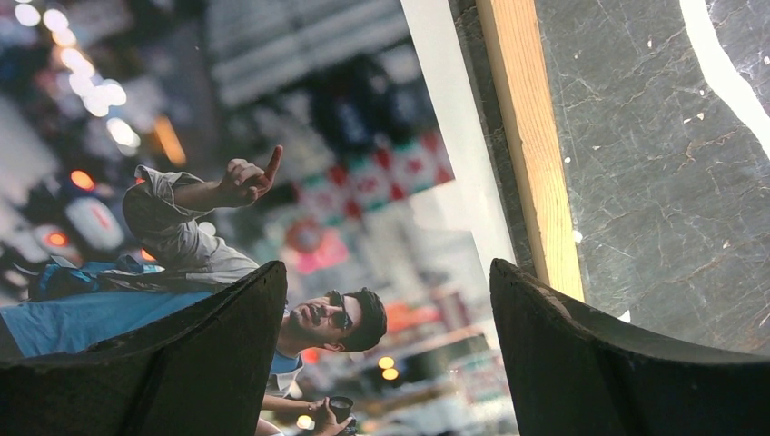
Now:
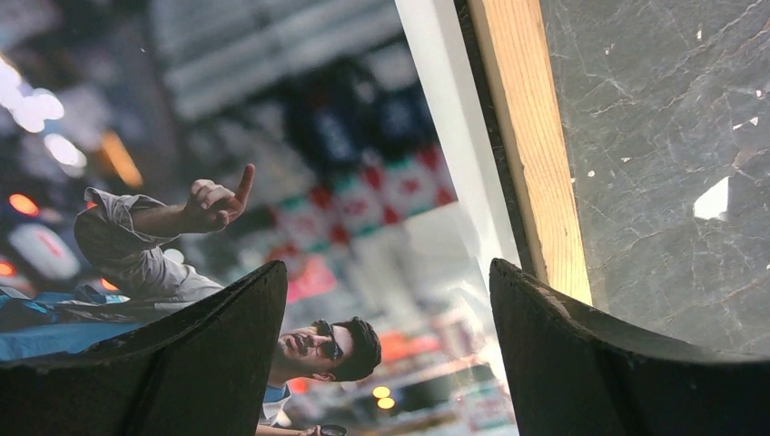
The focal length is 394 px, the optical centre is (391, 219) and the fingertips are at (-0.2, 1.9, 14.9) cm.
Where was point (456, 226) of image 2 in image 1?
[454, 203]
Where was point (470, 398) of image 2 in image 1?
[467, 369]
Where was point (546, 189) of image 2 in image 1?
[540, 162]
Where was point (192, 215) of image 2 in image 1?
[225, 191]
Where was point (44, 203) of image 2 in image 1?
[100, 179]
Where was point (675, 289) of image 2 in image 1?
[645, 266]
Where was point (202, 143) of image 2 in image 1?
[240, 127]
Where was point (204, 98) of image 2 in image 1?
[244, 88]
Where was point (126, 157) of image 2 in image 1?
[174, 138]
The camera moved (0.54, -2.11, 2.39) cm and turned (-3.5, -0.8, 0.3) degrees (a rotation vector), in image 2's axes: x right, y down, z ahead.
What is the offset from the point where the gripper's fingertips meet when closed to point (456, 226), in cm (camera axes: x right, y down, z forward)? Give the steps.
Match in image 1: (454, 203)
Lens distortion: small
Without the rotation = (454, 203) rotated by (3.5, 0.8, -0.3) degrees = (460, 178)
Parallax in y = 178 − 226 = -48 px
Pixels from centre = 178 − 219 = -41 px
Depth = (focal length × move down − pixels from centre × move ahead) ÷ parallax = (394 × (-2.11) − (-41) × 2.39) ÷ (-48) = (-831.34 − (-97.99)) ÷ (-48) = -733.35 ÷ (-48) = 15.3 cm
Right of the camera = (x − centre x) × depth ÷ focal length = (456 − 391) × 15.3 ÷ 394 = 2.5 cm
Down from the camera = (y − centre y) × depth ÷ focal length = (226 − 219) × 15.3 ÷ 394 = 0.3 cm
From the fingertips = (right, down, depth) − fingertips = (2.5, 0.3, 15.3) − (-0.2, 1.9, 14.9) = (2.7, -1.6, 0.4) cm
Is that point where the fingertips would close? maybe
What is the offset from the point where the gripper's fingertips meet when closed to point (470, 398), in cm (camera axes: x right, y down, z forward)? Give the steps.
Match in image 1: (467, 369)
Lens distortion: small
Without the rotation = (467, 369) rotated by (3.5, 0.8, -0.3) degrees = (472, 342)
Parallax in y = 342 − 398 = -56 px
Pixels from centre = 342 − 219 = 123 px
Depth = (focal length × move down − pixels from centre × move ahead) ÷ parallax = (394 × (-2.11) − 123 × 2.39) ÷ (-56) = (-831.34 − 293.97) ÷ (-56) = -1125.31 ÷ (-56) = 20.1 cm
Right of the camera = (x − centre x) × depth ÷ focal length = (470 − 391) × 20.1 ÷ 394 = 4.0 cm
Down from the camera = (y − centre y) × depth ÷ focal length = (398 − 219) × 20.1 ÷ 394 = 9.1 cm
From the fingertips = (right, down, depth) − fingertips = (4.0, 9.1, 20.1) − (-0.2, 1.9, 14.9) = (4.2, 7.2, 5.2) cm
Is that point where the fingertips would close? no
